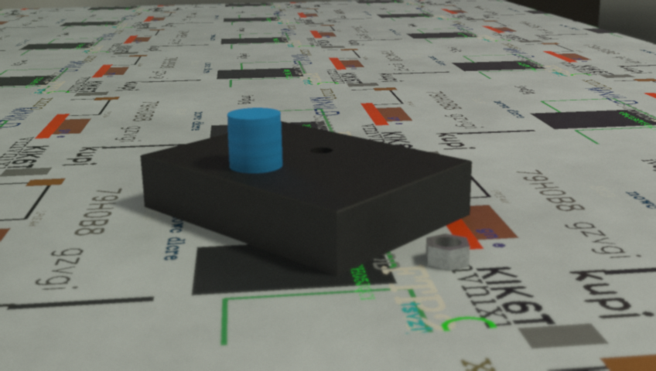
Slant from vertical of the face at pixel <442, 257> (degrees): 0°
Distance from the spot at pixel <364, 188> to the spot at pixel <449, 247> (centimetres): 3.3 centimeters
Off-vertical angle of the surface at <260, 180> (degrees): 90°
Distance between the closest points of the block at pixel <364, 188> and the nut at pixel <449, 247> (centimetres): 1.2 centimeters
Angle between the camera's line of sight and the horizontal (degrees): 18°
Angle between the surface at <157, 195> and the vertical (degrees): 0°
